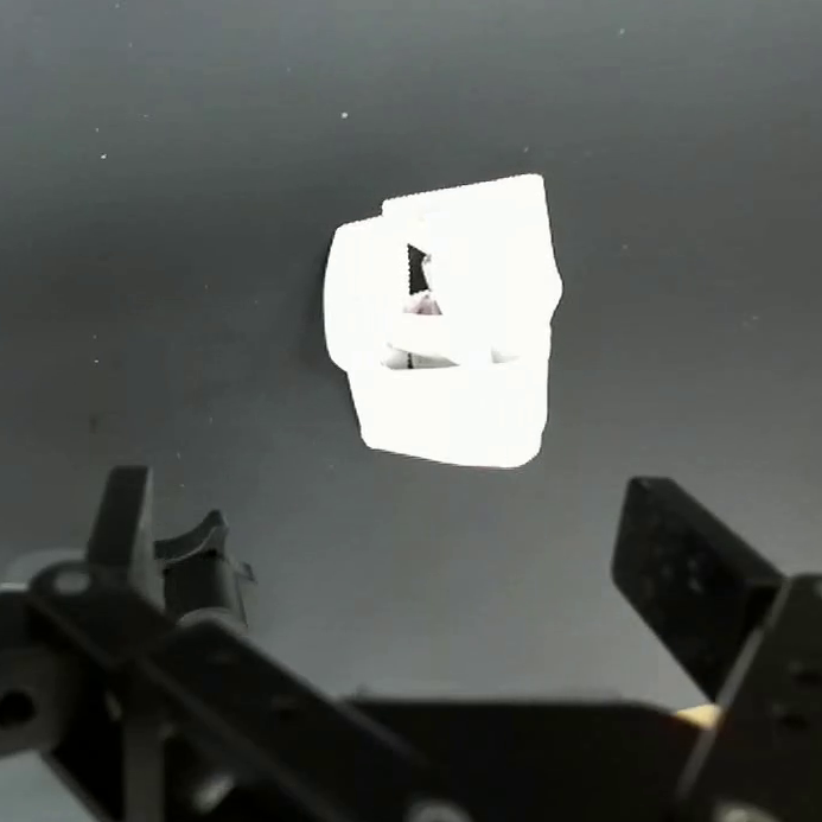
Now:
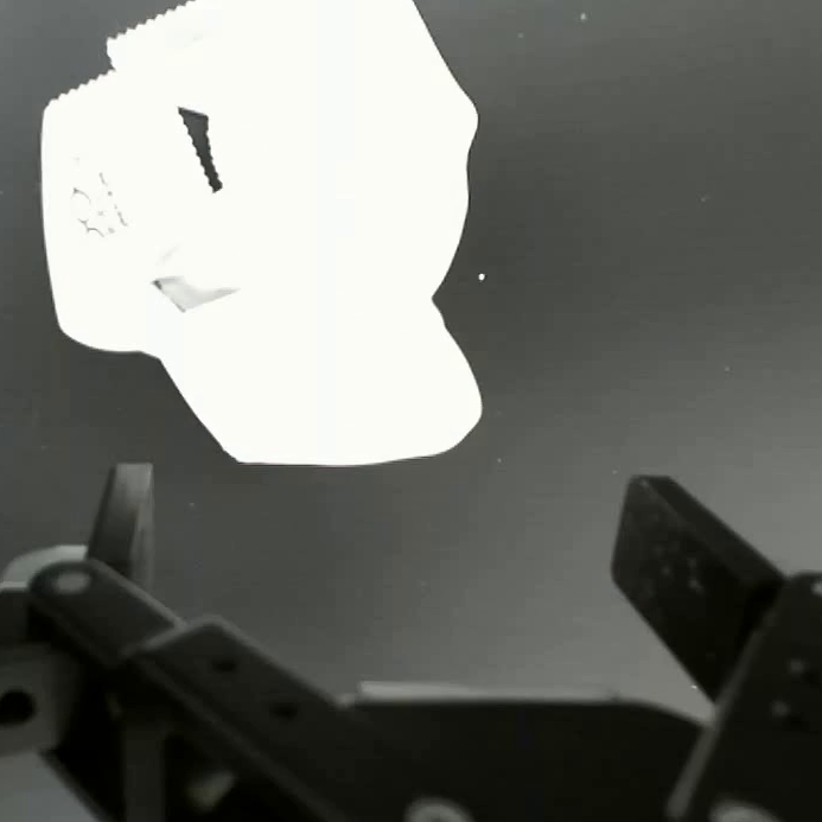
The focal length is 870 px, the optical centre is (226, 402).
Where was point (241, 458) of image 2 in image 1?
[370, 445]
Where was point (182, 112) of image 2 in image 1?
[409, 246]
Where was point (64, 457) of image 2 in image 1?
[271, 423]
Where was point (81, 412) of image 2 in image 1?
[292, 398]
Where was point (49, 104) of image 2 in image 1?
[341, 226]
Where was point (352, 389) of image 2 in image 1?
[481, 424]
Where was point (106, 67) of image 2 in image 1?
[378, 213]
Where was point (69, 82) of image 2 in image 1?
[357, 216]
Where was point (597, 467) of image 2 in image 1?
[563, 490]
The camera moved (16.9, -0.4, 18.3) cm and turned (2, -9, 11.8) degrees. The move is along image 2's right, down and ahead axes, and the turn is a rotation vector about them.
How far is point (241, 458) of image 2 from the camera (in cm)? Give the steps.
Match in image 1: (370, 445)
Lens distortion: small
Corrected for the turn = (370, 445) rotated by (-2, 9, -11.8) degrees = (524, 432)
Parallax in x = 524 − 241 = 283 px
Pixels from centre = 524 − 226 = 298 px
Depth = (focal length × move right − pixels from centre × move ahead) / parallax = (870 × 16.9 − 298 × 18.3) / 283 = (14703 − 5453.4) / 283 = 9249.6 / 283 = 32.7 cm
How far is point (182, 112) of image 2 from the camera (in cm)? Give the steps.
Match in image 1: (409, 246)
Lens distortion: small
Corrected for the turn = (409, 246) rotated by (-2, 9, -11.8) degrees = (520, 221)
Parallax in x = 520 − 182 = 338 px
Pixels from centre = 520 − 226 = 294 px
Depth = (focal length × move right − pixels from centre × move ahead) / parallax = (870 × 16.9 − 294 × 18.3) / 338 = (14703 − 5380.2) / 338 = 9322.8 / 338 = 27.6 cm
